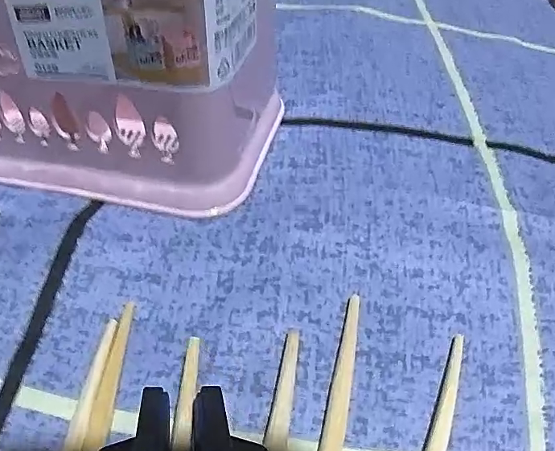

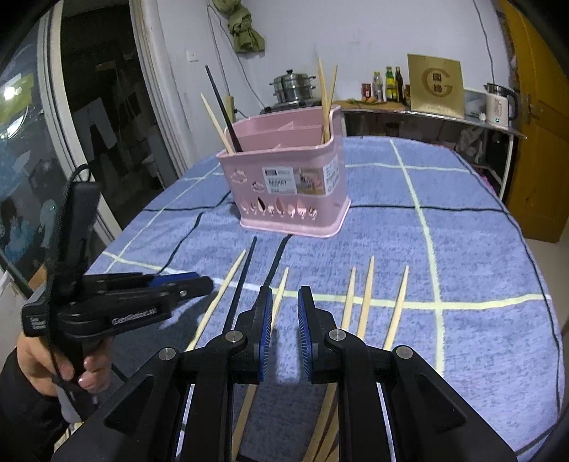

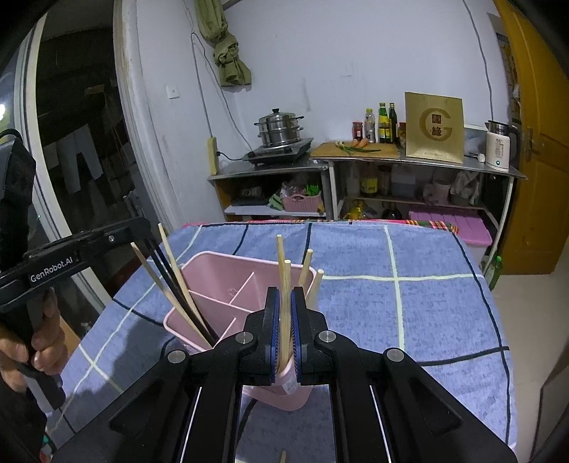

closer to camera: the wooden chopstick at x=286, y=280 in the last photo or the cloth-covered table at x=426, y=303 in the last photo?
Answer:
the wooden chopstick
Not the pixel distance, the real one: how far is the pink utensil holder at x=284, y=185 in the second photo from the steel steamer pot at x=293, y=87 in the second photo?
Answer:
roughly 120.9 cm
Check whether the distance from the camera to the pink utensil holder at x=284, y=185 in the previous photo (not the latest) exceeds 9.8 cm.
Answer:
yep
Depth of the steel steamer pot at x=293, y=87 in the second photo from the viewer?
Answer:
roughly 109.3 cm
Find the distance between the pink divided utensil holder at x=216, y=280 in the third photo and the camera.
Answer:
roughly 25.8 cm
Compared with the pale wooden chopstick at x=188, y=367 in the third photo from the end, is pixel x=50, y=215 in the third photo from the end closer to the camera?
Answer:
nope
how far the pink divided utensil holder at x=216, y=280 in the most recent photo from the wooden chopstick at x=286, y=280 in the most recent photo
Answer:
roughly 15.1 cm
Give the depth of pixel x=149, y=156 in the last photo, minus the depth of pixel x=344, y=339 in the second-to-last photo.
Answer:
87.7 cm
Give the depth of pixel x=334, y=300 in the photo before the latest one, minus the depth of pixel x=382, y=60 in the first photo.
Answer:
-9.7 cm
